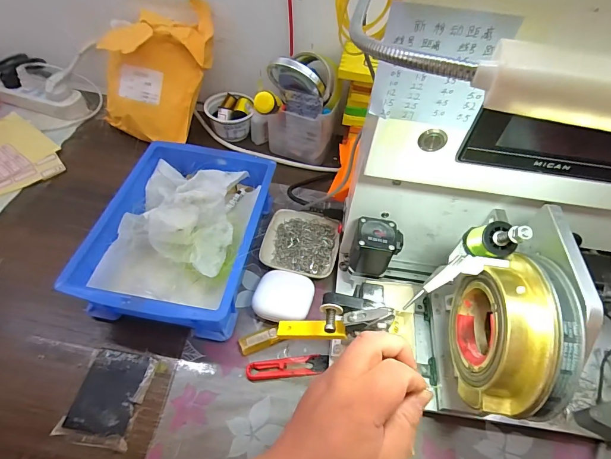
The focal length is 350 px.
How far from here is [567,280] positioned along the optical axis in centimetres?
23.9

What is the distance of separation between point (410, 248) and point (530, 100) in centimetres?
33.9

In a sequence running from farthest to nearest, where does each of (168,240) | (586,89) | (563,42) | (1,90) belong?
(1,90) → (168,240) → (563,42) → (586,89)

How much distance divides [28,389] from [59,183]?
1.011ft

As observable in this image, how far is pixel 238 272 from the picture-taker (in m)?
0.385

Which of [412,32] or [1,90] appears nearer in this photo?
[412,32]

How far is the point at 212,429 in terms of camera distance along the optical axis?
0.353m

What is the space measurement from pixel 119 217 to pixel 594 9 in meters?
0.463

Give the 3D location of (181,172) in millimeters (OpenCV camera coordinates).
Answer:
(-179, -82, 513)

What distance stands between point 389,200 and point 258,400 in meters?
0.253

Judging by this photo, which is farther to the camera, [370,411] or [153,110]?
[153,110]

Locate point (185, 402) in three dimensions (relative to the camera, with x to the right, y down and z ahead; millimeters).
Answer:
(-124, 179, 367)

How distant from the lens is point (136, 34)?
504 mm

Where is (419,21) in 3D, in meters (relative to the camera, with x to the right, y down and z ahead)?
(0.067, -0.123, 0.209)

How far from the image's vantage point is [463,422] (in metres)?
0.376

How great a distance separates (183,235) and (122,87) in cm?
30.6

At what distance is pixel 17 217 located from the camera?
1.645 ft

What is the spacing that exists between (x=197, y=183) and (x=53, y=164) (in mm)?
261

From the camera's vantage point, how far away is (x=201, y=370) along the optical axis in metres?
0.388

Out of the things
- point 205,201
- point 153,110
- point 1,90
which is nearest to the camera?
point 205,201

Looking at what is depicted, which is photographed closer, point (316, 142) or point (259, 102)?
point (259, 102)

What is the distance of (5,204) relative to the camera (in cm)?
51.3

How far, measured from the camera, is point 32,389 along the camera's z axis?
0.368 meters
